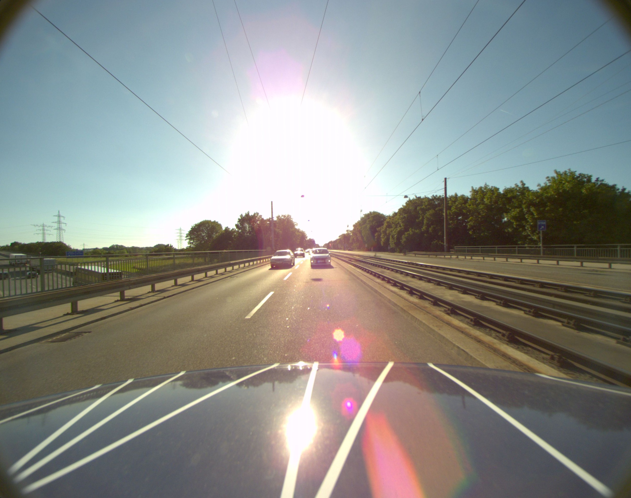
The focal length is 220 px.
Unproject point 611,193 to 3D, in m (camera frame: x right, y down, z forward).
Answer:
(24.12, -4.77, 18.14)

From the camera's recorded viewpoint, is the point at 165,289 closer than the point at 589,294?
No

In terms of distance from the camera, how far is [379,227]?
7773 cm

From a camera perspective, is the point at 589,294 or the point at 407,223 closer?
the point at 589,294

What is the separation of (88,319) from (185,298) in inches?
106

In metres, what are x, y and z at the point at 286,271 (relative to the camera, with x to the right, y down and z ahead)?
(-2.17, 1.42, 15.72)

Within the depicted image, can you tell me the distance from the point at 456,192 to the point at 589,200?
23.6 metres

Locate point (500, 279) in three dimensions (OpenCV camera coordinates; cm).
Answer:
(751, 114, 907)

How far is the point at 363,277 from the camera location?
35.1ft

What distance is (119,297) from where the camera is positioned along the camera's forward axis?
684 cm

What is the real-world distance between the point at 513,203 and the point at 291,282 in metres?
26.8

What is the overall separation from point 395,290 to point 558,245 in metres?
22.7

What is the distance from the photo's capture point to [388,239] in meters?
66.2

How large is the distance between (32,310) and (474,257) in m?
33.2

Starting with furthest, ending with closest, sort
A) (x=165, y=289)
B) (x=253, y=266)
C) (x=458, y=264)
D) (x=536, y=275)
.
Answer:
(x=253, y=266)
(x=458, y=264)
(x=536, y=275)
(x=165, y=289)

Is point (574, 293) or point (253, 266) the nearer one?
point (574, 293)

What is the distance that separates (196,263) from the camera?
17.3m

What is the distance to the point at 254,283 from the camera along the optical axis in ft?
35.4

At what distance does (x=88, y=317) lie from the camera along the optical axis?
568 cm

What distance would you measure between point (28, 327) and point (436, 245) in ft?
138

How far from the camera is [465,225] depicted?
32751 mm

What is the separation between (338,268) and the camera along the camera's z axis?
53.9 feet

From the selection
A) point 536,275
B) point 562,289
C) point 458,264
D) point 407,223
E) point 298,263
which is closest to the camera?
point 562,289
